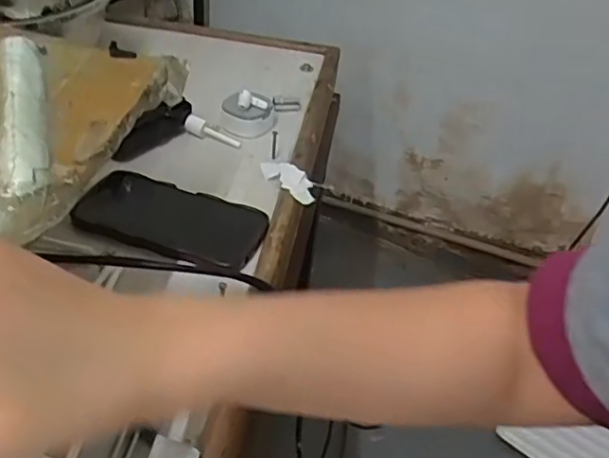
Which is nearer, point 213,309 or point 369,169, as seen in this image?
point 213,309

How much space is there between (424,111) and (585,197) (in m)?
0.419

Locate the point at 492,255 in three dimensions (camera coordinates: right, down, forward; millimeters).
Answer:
(492, 68, 1581)

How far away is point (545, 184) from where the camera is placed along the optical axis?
54.31 inches

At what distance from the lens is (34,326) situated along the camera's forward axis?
0.596 feet

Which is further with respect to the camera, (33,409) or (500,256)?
(500,256)

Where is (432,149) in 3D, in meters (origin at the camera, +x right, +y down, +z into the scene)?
(0.322, -0.198, 1.515)

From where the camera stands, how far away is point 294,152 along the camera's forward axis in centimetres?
65.4

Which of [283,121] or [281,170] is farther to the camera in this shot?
[283,121]

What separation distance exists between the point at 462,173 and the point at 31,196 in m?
1.293

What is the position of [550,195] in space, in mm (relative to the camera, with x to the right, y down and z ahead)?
(572, -78, 1402)

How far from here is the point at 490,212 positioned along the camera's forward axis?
60.87 inches

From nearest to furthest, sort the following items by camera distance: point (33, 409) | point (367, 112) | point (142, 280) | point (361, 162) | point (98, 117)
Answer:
1. point (33, 409)
2. point (98, 117)
3. point (142, 280)
4. point (367, 112)
5. point (361, 162)

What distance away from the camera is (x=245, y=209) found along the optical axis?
566 mm

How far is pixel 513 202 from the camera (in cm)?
143.1

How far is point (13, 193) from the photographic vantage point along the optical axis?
326 mm

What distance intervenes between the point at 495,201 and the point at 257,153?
1.014 metres

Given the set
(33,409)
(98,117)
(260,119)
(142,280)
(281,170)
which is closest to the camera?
(33,409)

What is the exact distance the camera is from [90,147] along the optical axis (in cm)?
38.0

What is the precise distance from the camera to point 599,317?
0.257 meters

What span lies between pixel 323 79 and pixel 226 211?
31.8cm

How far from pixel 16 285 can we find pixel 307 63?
0.704 metres

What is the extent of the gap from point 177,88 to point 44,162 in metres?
0.156
